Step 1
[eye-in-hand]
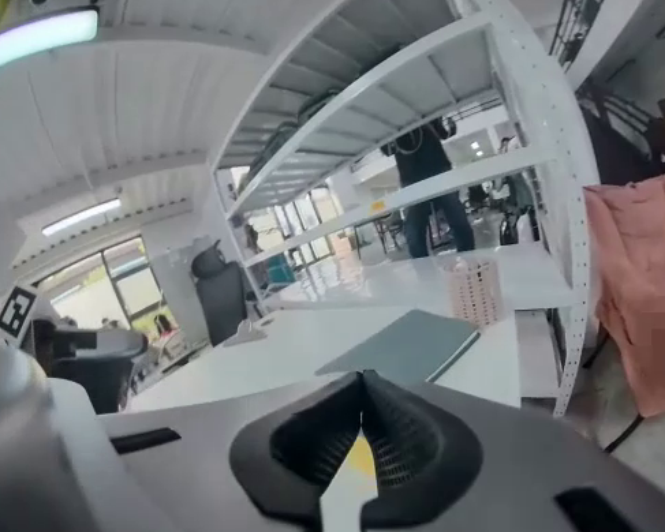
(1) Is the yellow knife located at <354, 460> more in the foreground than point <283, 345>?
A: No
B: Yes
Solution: B
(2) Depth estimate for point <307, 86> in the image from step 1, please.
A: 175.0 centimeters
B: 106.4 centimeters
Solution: B
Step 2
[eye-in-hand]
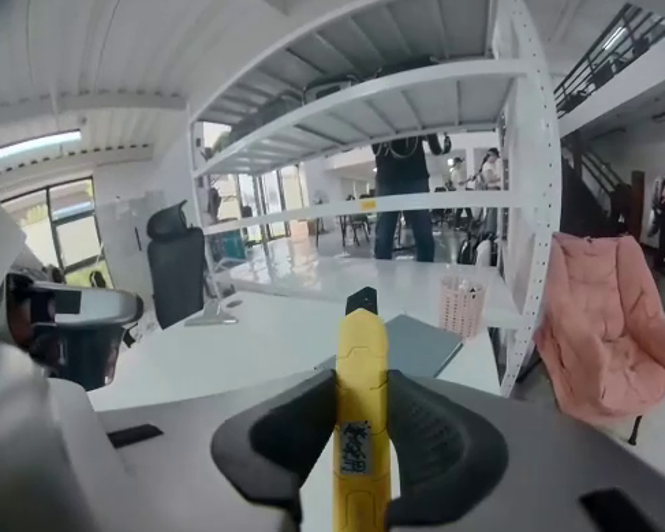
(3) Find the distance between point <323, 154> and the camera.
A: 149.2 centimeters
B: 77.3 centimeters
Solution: A
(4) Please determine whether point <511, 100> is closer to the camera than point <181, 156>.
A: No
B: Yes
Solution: B
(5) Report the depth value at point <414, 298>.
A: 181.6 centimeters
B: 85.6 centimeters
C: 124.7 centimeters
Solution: B
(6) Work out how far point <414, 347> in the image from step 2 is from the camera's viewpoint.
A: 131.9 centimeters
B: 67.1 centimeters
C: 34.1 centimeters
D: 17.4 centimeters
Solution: C
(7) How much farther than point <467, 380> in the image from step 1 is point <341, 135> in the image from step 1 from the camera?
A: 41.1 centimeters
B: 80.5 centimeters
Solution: B
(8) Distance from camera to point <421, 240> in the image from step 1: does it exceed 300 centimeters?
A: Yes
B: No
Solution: B
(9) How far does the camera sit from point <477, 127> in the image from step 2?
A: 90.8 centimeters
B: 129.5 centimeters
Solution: A
